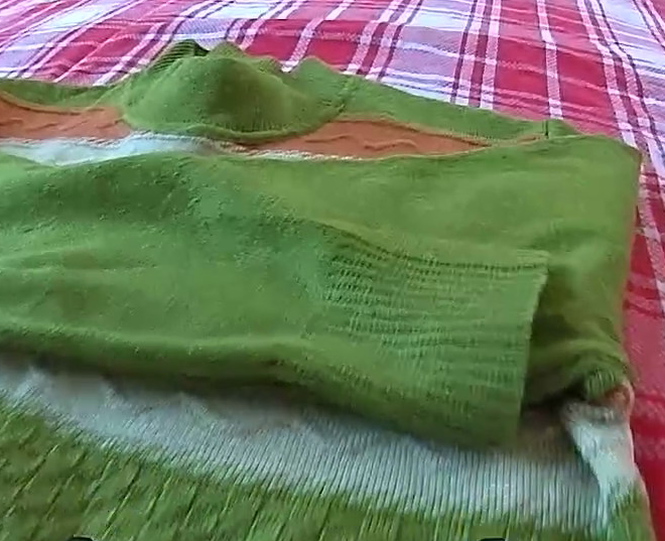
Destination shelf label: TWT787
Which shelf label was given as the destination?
TWT787
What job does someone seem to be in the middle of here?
It looks like a piece of clothing is being folded.
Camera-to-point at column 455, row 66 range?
roughly 371 mm
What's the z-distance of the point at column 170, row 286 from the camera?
roughly 185 mm
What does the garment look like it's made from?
It looks like a soft knitted fabric, perhaps wool or cotton yarn.
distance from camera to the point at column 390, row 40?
roughly 399 mm
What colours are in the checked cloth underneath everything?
Mostly red and white, with dark purplish lines
